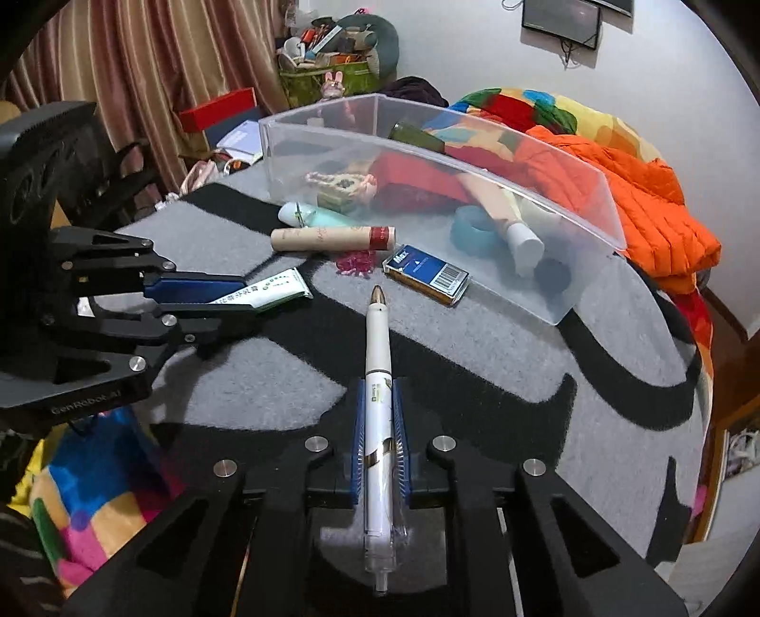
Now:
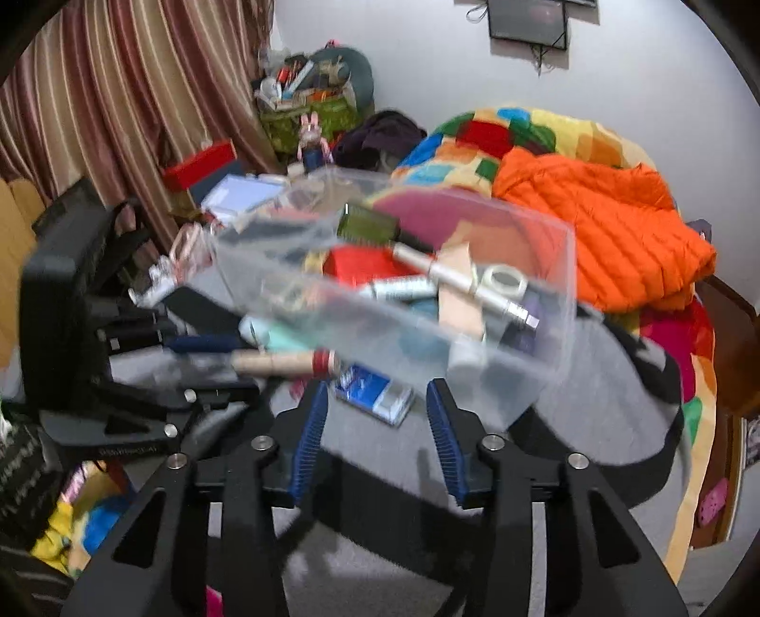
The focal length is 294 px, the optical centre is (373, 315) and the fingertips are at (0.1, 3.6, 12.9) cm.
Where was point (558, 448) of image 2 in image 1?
[601, 355]
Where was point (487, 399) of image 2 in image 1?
[537, 297]
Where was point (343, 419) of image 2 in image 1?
[394, 297]
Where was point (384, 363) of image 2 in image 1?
[436, 251]
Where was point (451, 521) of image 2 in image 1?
[519, 408]
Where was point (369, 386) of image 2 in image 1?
[424, 265]
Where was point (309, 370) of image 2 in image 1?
[365, 240]
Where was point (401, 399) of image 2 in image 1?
[457, 281]
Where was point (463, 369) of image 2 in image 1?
[524, 247]
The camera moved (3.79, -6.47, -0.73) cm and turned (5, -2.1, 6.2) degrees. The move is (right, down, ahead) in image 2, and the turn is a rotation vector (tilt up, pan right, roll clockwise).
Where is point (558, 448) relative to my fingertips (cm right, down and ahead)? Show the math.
Same point in image 1: (601, 355)
Lens distortion: too large to triangulate
Depth ≈ 14.9 cm
Right of the camera ≈ 12.0 cm
Down from the camera ≈ 8.7 cm
From the fingertips = (right, down, depth) − fingertips = (12.0, 8.7, 14.9) − (0.1, 3.6, 12.9) = (11.9, 5.1, 2.0) cm
Between the fingers? no
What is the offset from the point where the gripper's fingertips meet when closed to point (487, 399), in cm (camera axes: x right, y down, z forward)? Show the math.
Same point in image 1: (537, 297)
Lens distortion: too large to triangulate
Depth ≈ 15.0 cm
Right of the camera ≈ 6.3 cm
Down from the camera ≈ 4.7 cm
From the fingertips = (right, down, depth) − fingertips = (6.3, 4.7, 15.0) − (0.1, 3.6, 12.9) = (6.2, 1.1, 2.1) cm
Between the fingers? no
